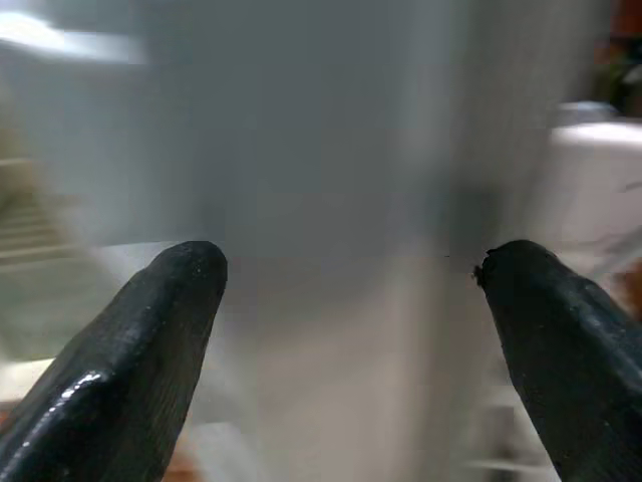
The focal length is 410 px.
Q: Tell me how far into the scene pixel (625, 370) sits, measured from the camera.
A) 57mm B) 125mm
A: A
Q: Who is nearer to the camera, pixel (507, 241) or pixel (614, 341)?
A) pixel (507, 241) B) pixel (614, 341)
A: B
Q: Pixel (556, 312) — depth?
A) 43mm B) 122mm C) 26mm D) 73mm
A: D
